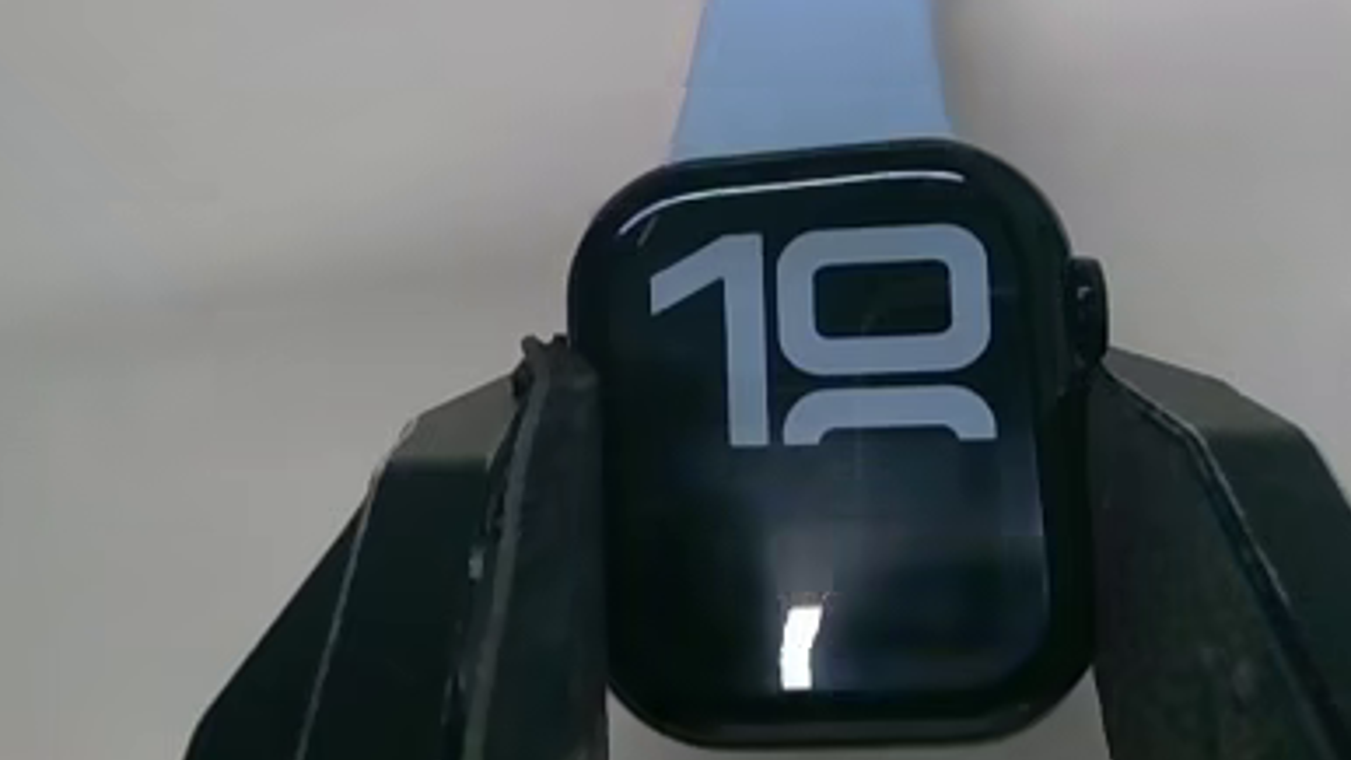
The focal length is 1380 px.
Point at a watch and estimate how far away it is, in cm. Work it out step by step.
Location: (841, 323)
Edge pixels: (596, 218), (1055, 218)
Apparent span = 1055 - 596 = 459 px
Actual span ≈ 3.2 cm
Depth = focal length × actual span / apparent span = 1380 × 3.2 / 459 = 9.6 cm
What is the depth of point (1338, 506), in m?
0.070
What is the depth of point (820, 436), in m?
0.093
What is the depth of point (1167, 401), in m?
0.086
